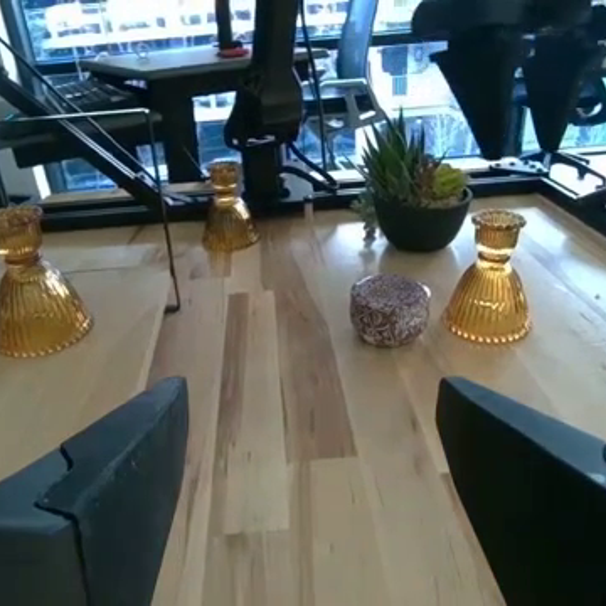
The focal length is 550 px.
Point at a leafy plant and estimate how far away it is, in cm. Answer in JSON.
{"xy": [408, 177], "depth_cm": 55.2}
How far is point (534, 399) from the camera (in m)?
0.365
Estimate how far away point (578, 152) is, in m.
3.527
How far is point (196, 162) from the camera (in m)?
1.220
